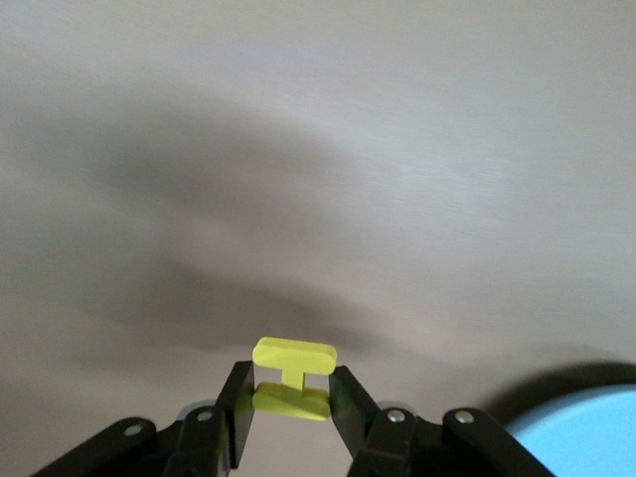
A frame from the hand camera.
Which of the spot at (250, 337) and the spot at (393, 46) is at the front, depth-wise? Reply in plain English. That's the spot at (393, 46).
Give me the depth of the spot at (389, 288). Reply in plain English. That's 195 millimetres.
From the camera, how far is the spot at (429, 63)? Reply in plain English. Roughly 172 millimetres from the viewpoint.
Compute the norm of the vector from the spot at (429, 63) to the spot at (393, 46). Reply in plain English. It comes to 18 millimetres.
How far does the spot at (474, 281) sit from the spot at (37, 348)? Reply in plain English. My estimate is 226 millimetres.
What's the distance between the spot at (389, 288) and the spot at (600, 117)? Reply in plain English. Roughly 129 millimetres.
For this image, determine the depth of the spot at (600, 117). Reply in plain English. That's 180 millimetres.
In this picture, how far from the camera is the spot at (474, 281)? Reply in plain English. Close to 196 millimetres.
